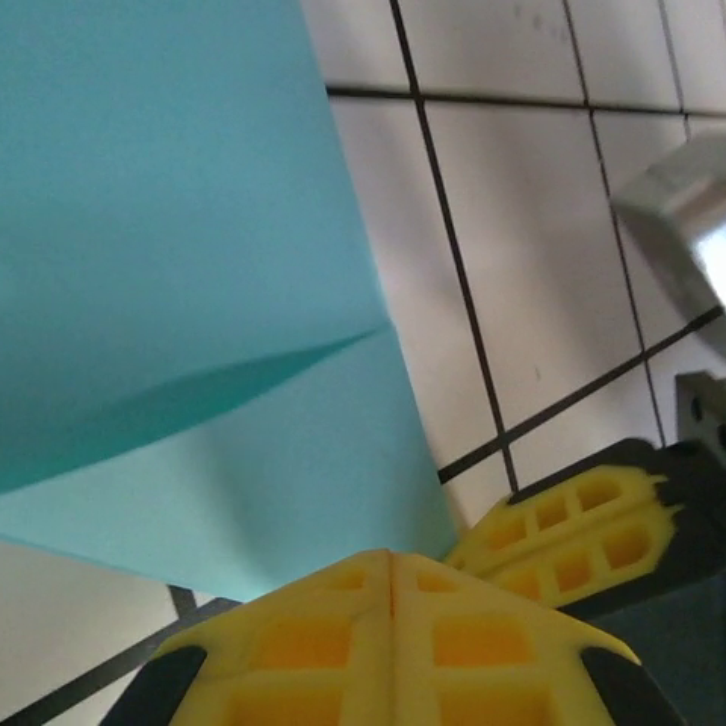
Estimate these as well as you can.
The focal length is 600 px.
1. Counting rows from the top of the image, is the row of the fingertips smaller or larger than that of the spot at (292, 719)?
smaller
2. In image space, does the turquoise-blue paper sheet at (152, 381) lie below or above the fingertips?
above
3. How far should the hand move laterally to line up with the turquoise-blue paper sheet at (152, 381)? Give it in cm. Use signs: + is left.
4.2
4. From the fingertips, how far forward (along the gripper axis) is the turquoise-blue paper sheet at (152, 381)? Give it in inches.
1.1
